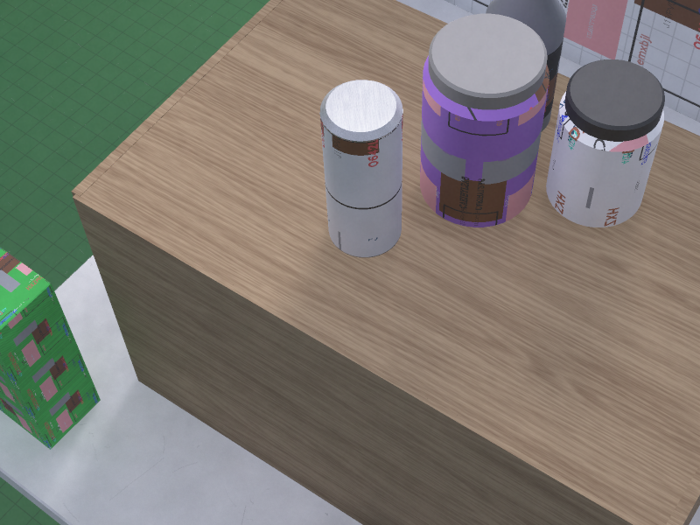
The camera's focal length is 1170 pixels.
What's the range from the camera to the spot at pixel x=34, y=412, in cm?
101.6
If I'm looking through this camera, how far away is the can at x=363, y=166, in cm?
75.3
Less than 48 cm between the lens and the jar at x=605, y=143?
Nope
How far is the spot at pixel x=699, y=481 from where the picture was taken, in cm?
73.3
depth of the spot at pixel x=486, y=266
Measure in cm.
83.3
